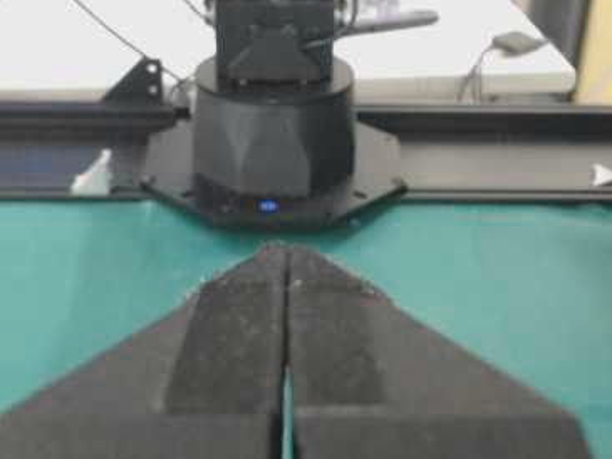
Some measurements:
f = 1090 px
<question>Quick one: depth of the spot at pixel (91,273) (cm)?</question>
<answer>about 72.8 centimetres</answer>
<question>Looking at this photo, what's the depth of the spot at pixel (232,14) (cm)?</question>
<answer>about 72.5 centimetres</answer>
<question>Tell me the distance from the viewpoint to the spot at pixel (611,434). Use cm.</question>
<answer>about 59.3 centimetres</answer>
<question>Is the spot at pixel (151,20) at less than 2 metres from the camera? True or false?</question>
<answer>true</answer>
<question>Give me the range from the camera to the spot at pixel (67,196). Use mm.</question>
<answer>about 820 millimetres</answer>
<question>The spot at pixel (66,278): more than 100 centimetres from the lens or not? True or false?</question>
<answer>false</answer>
